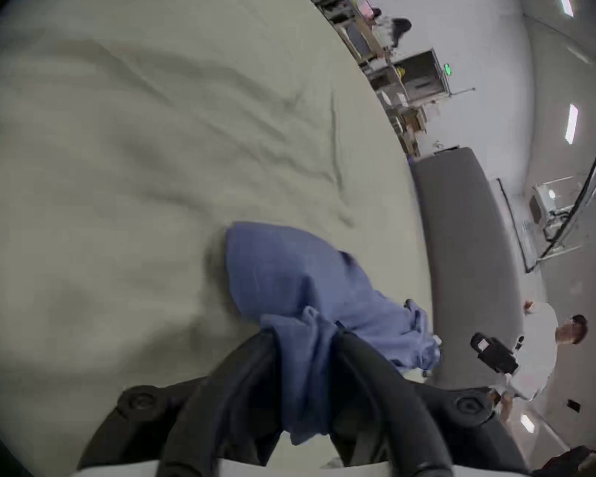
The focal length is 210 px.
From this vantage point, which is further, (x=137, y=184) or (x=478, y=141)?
(x=478, y=141)

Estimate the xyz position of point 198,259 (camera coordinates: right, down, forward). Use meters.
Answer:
(-0.065, 0.014, 0.128)

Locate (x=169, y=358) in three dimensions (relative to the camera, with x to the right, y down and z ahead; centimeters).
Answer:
(-7.6, 7.1, 9.8)

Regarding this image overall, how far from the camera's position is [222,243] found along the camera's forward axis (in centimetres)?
14.3

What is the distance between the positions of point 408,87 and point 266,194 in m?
7.552

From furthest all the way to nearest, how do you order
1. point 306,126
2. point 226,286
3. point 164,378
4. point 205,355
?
point 306,126, point 226,286, point 205,355, point 164,378

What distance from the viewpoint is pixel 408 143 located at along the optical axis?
4.695m

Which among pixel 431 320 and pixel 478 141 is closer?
pixel 431 320

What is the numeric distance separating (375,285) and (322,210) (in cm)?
18.9

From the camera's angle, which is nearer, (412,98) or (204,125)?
(204,125)

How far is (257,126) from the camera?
0.630 ft

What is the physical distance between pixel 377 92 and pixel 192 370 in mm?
3421

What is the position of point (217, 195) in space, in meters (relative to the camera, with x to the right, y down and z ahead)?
(-0.059, -0.031, 0.147)

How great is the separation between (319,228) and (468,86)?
739.2 centimetres

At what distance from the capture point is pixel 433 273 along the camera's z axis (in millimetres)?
996

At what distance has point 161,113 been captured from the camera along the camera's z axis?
0.113 m

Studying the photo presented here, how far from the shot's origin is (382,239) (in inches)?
17.07

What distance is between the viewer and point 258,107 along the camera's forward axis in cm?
19.6

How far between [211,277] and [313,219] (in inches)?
5.45

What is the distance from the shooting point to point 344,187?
0.326 m

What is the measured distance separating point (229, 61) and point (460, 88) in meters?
7.328

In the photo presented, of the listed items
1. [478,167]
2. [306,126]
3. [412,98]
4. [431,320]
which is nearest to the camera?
[306,126]

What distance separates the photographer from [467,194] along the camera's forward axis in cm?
100.4
